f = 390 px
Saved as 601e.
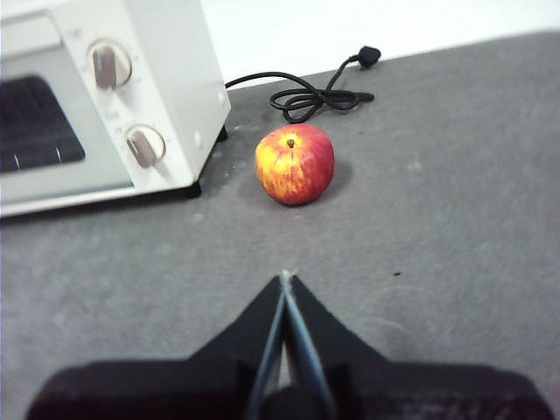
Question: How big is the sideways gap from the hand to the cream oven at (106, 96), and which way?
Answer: Left by 15.9 cm.

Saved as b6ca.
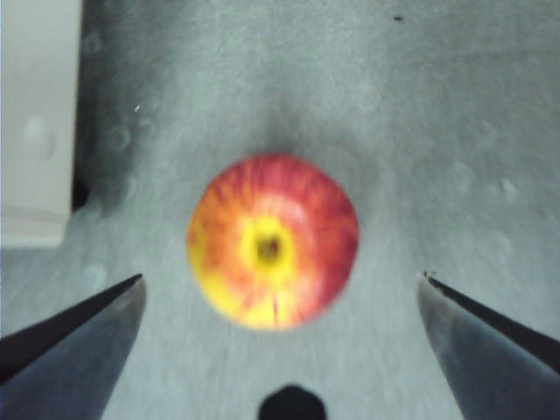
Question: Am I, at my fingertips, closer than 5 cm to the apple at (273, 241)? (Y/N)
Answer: Y.

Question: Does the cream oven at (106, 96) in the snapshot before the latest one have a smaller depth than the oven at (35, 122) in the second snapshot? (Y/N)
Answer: N.

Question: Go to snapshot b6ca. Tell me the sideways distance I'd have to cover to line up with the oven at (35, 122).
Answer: Left by 11.1 cm.

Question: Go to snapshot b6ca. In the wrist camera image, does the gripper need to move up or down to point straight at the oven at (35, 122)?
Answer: Up.

